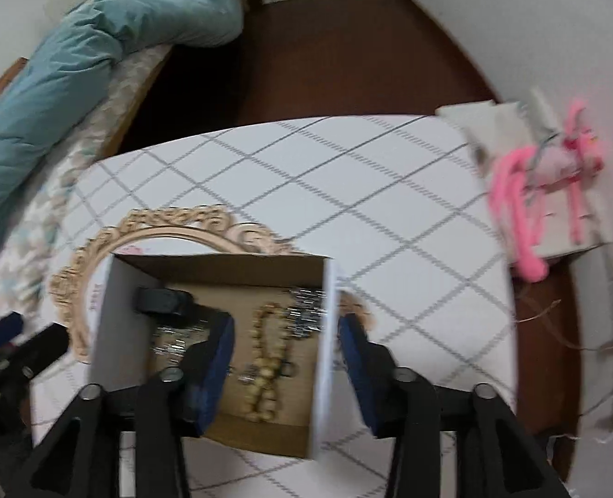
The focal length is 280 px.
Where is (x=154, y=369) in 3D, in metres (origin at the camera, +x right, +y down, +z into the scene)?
(-0.140, 0.114, 0.222)

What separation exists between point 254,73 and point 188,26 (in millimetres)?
519

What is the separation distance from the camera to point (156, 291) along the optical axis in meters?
0.19

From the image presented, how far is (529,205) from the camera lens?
483 mm

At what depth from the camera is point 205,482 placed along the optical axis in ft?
0.58

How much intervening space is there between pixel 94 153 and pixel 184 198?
12.36 inches

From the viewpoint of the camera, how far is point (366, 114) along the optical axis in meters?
0.91

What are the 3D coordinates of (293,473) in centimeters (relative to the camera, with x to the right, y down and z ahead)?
(-0.7, 18.3, 17.8)

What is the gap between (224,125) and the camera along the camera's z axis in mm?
978

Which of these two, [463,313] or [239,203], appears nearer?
[463,313]

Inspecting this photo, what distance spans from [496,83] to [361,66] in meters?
0.57

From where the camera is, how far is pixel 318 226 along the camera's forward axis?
25.5 centimetres

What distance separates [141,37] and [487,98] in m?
1.19

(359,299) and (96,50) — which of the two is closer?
(359,299)

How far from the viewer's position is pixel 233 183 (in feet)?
0.94

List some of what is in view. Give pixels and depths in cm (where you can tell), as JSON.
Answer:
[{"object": "open cardboard box", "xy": [118, 304], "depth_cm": 19.8}, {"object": "gold bead bracelet", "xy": [265, 373]}, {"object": "black band", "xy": [159, 300]}, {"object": "pink plush toy", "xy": [538, 191]}]

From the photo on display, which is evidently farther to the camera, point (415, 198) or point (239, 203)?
point (239, 203)

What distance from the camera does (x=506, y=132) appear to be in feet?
1.77
